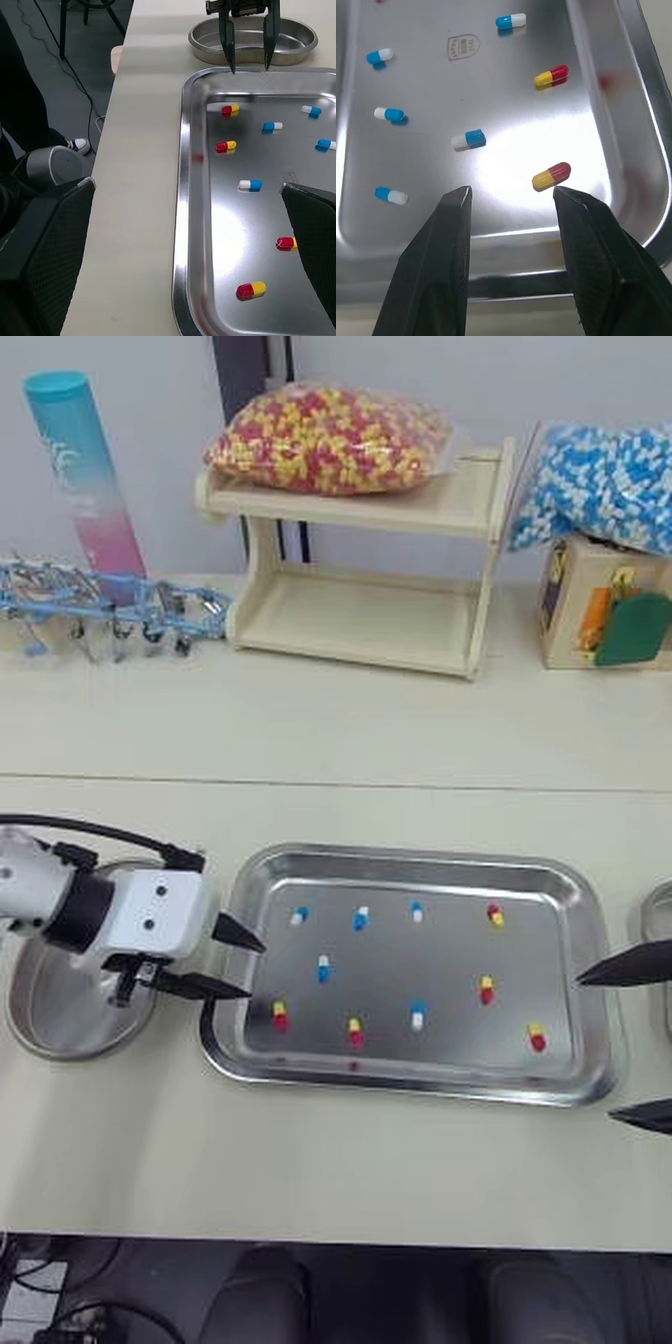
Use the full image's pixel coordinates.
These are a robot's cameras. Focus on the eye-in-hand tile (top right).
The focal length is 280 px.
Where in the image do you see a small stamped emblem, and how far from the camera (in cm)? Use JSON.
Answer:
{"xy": [461, 47], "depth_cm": 18.4}

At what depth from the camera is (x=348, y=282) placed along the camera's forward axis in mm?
126

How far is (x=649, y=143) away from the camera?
0.13 m

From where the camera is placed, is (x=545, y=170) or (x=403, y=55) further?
(x=403, y=55)

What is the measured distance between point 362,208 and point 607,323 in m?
0.14

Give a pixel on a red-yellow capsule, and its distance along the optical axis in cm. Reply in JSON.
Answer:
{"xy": [551, 177], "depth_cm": 14.3}

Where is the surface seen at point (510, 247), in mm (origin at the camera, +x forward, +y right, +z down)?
(137, 3, 40)

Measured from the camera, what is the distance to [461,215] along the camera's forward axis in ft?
0.25

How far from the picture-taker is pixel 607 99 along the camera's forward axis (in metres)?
0.15

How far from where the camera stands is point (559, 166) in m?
0.14

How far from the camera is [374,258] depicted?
14.7cm

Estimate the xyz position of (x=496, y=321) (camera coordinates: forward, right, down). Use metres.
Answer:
(0.131, -0.004, 0.073)

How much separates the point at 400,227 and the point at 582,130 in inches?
4.51

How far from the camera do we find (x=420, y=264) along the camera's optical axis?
0.06 meters

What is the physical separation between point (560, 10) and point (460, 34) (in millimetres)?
68

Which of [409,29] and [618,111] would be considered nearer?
[618,111]

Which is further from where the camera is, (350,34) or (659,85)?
(350,34)

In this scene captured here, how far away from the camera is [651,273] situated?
0.197 ft
